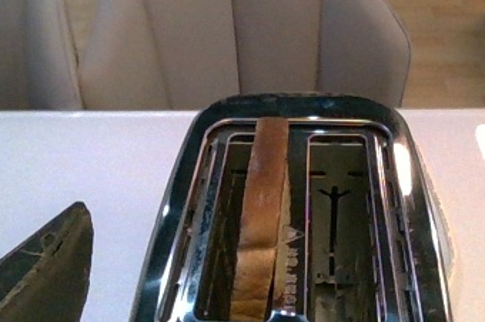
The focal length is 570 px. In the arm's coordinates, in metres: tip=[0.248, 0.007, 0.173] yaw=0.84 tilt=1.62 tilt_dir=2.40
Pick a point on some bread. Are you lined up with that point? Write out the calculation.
Bread: at (261, 213)
Spot straight below the gripper: below the image
Error right in the image ≈ -0.019 m
Error up in the image ≈ 0.138 m
Image right, in the arm's axes = (cos(yaw), sin(yaw)) = (cos(0.84), sin(0.84)) = (0.667, 0.745)
Image up, in the arm's axes = (-sin(yaw), cos(yaw)) = (-0.745, 0.667)
Move = error right × image right + error up × image up = -0.019 × (0.667, 0.745) + 0.138 × (-0.745, 0.667) = (-0.115, 0.078) m
Goal = tip + move = (0.248, 0.007) + (-0.115, 0.078) = (0.133, 0.085) m
Distance to move = √((-0.115)² + 0.078²) = 0.139 m
Lined up (within 0.02 m)? 0.139 ≥ 0.02, so no
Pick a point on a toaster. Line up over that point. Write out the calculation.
Toaster: at (293, 279)
Spot straight below the gripper: below the image
Error right in the image ≈ -0.005 m
Error up in the image ≈ 0.124 m
Image right, in the arm's axes = (cos(yaw), sin(yaw)) = (cos(0.84), sin(0.84)) = (0.667, 0.745)
Image up, in the arm's axes = (-sin(yaw), cos(yaw)) = (-0.745, 0.667)
Move = error right × image right + error up × image up = -0.005 × (0.667, 0.745) + 0.124 × (-0.745, 0.667) = (-0.096, 0.079) m
Goal = tip + move = (0.248, 0.007) + (-0.096, 0.079) = (0.152, 0.086) m
Distance to move = √((-0.096)² + 0.079²) = 0.124 m
Lined up before the move (within 0.02 m)? 0.124 ≥ 0.02, so no
